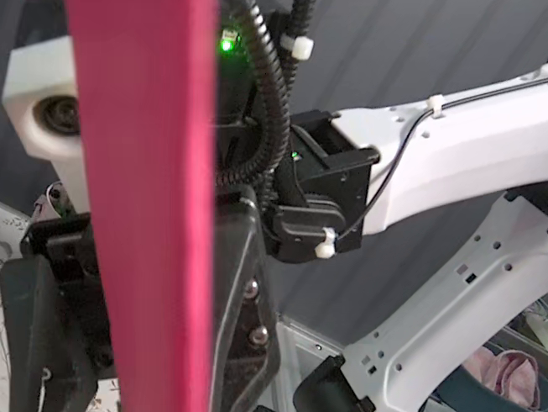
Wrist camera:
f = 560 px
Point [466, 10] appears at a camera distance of 70.2 cm.
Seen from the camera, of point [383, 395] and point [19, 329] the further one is point [383, 395].
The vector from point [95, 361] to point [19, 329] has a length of 4.3 cm.
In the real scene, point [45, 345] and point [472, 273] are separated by 38.3 cm, point to point.
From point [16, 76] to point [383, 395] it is 41.4 cm.
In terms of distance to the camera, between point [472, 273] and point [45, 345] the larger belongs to point [472, 273].
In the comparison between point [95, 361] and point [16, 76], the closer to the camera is point [16, 76].
